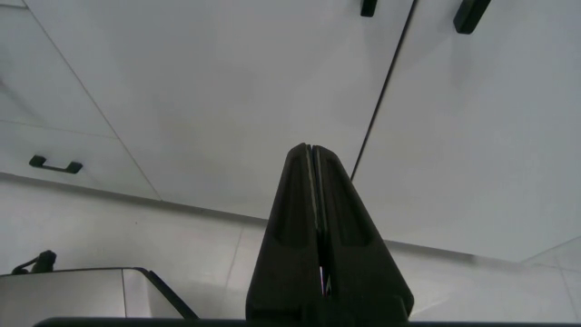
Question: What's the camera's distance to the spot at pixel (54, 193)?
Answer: 31.5 in

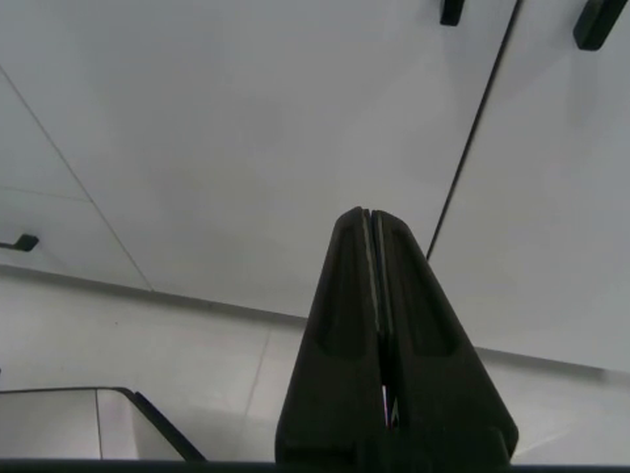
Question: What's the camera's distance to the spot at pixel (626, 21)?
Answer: 9.5 in

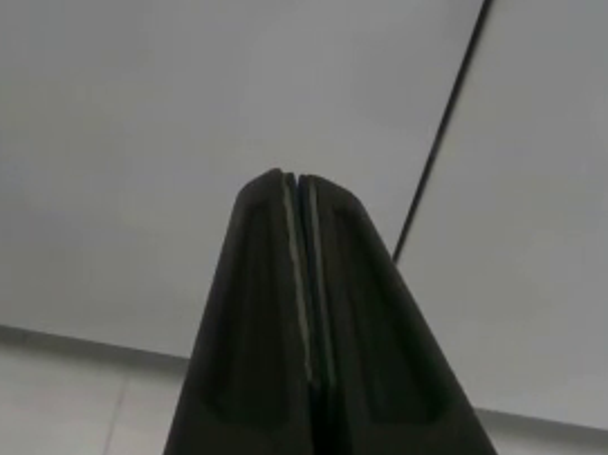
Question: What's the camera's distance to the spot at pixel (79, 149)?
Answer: 17.6 in

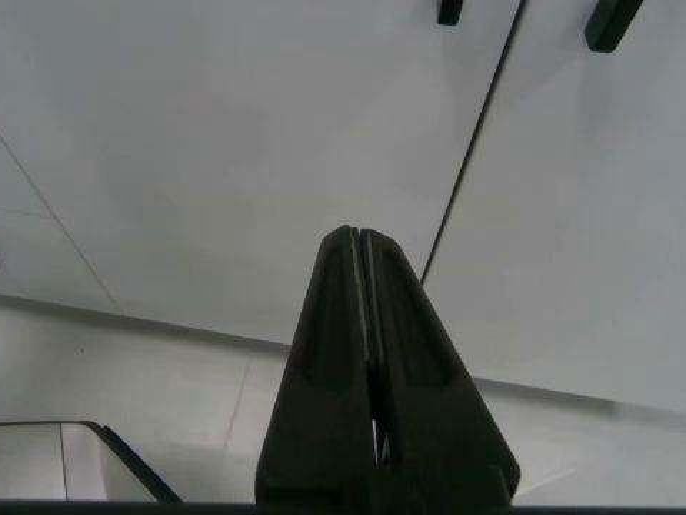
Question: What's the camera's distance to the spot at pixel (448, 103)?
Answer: 12.5 in

